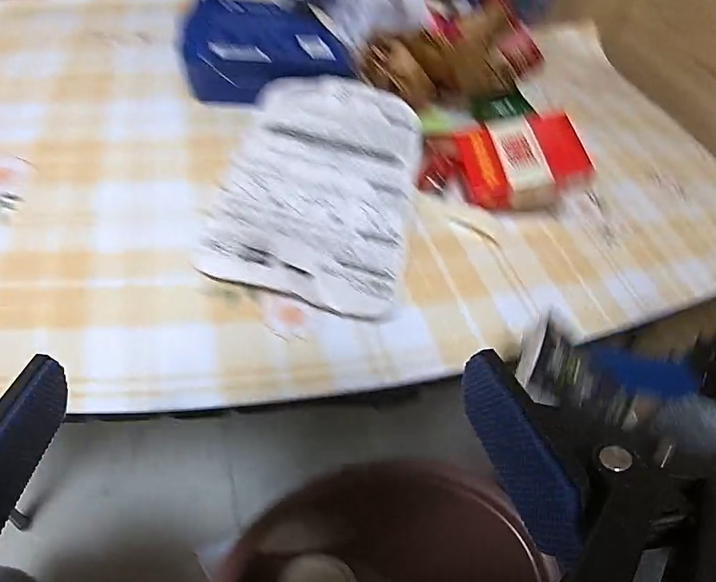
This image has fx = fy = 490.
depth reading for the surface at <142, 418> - 184 mm
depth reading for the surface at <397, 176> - 289 mm
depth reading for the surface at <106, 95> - 312 mm
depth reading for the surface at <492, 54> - 345 mm
